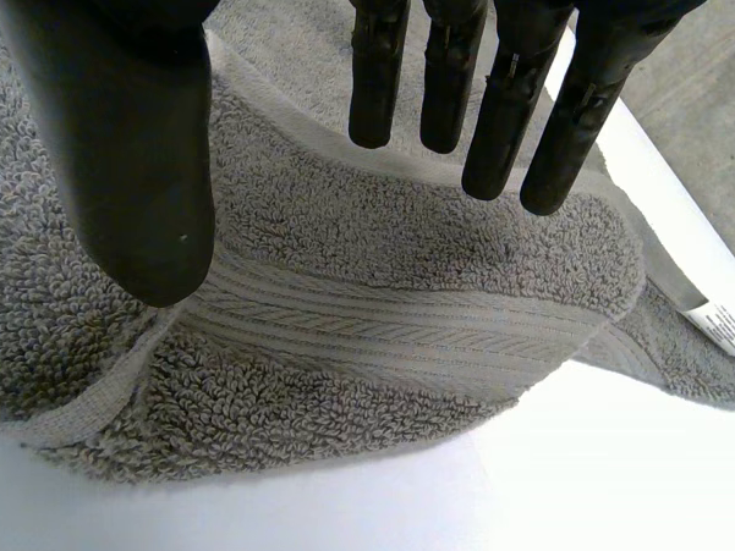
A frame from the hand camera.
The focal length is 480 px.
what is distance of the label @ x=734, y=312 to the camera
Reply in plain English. About 26.0 cm from the camera.
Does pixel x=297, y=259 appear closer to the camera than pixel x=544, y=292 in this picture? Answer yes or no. yes
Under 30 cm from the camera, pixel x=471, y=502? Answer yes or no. yes
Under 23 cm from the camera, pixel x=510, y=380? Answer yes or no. yes
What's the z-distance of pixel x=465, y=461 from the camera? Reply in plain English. The depth is 16.3 cm.
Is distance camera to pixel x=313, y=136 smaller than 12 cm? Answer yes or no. no
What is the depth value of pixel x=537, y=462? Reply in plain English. Its depth is about 18.4 cm.
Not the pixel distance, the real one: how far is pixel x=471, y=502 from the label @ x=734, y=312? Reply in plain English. Roughly 20.2 cm.
